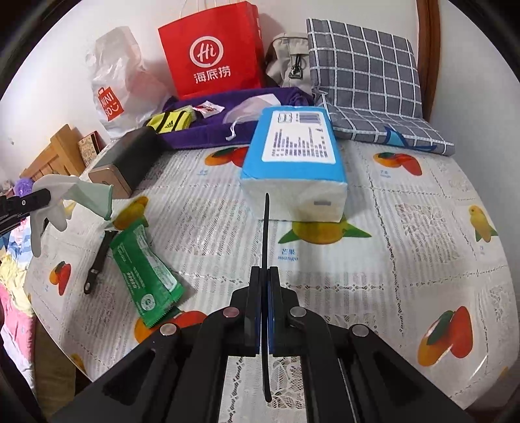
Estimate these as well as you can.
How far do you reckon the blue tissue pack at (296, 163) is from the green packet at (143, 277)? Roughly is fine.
Straight line: 0.18 m.
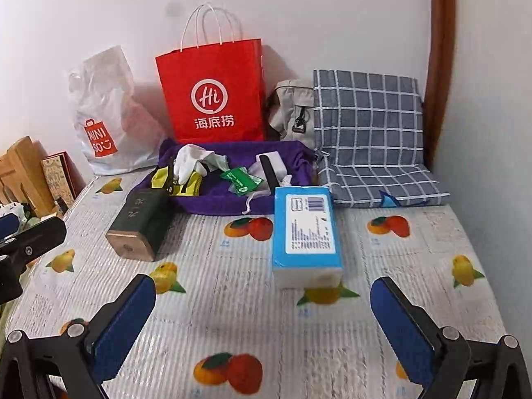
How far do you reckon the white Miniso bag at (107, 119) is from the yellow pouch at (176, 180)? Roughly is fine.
Straight line: 0.23 m.
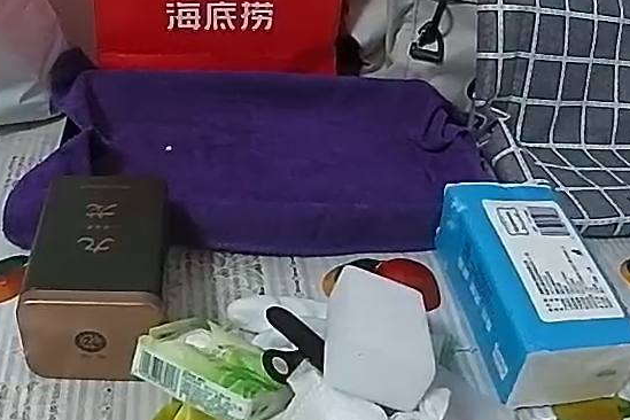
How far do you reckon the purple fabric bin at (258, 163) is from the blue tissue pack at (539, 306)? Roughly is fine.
Straight line: 0.27 m.
